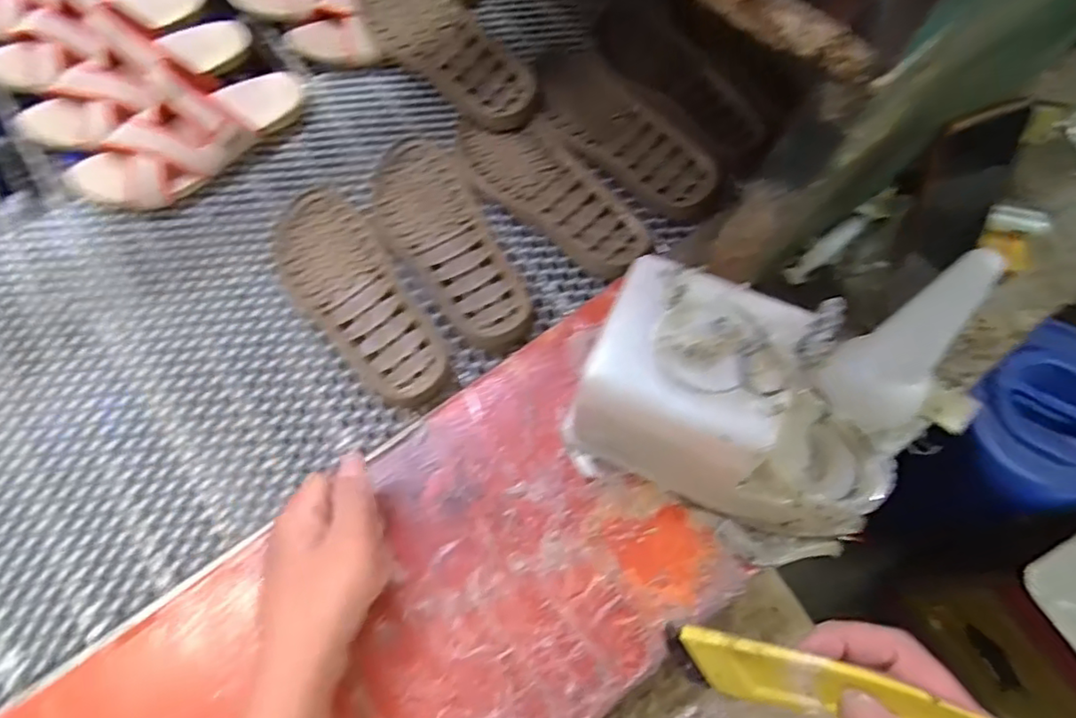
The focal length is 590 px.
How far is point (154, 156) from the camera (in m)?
0.550
